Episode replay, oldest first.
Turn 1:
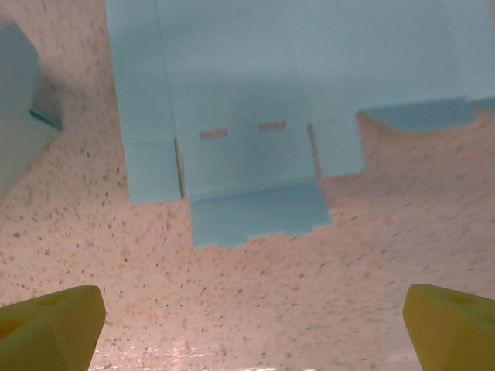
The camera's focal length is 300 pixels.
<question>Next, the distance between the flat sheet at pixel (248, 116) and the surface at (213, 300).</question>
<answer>~139 mm</answer>
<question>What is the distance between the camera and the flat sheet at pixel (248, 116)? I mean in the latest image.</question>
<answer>~233 mm</answer>
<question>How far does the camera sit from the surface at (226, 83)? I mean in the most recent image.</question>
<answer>~234 mm</answer>
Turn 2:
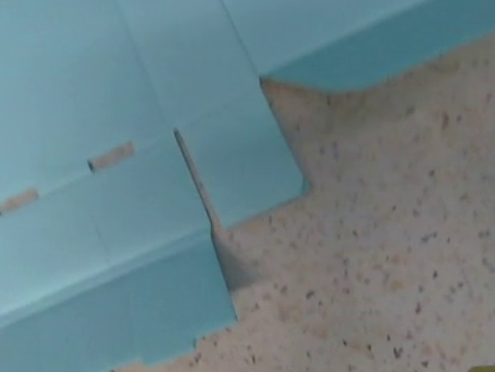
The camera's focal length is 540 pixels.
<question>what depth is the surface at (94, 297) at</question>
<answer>~205 mm</answer>
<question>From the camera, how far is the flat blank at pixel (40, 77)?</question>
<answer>~230 mm</answer>
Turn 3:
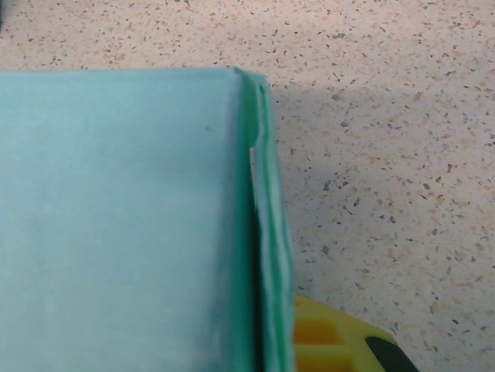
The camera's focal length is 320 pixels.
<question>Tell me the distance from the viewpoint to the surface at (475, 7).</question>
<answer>~184 mm</answer>
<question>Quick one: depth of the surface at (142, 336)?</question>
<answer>~41 mm</answer>
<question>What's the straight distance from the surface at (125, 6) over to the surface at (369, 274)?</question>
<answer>~226 mm</answer>
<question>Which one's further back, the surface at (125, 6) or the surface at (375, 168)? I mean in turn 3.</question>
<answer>the surface at (125, 6)</answer>
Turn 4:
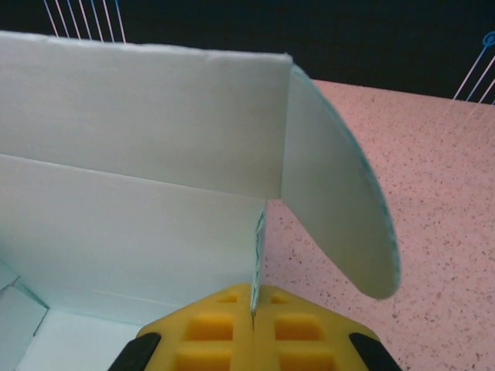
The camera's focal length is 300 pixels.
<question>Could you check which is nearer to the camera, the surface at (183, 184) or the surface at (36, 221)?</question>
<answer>the surface at (183, 184)</answer>
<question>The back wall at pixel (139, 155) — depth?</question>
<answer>~81 mm</answer>
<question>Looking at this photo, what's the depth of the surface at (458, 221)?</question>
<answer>~283 mm</answer>
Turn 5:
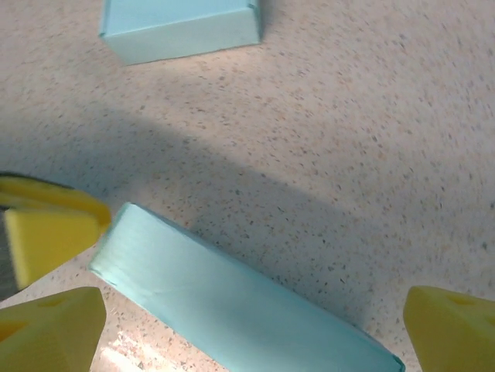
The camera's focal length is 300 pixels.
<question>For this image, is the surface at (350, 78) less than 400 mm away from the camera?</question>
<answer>yes</answer>
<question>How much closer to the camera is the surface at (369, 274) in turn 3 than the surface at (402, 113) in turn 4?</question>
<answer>267 mm</answer>
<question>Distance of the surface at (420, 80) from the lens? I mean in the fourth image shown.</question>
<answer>~432 mm</answer>
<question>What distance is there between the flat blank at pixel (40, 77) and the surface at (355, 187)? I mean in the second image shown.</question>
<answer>~140 mm</answer>
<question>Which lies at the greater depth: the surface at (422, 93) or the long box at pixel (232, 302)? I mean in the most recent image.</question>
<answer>the surface at (422, 93)</answer>
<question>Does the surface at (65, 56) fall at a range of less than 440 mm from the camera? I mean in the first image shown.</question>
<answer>yes</answer>
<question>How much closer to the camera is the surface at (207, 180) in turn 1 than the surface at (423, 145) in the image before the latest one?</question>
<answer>136 mm</answer>
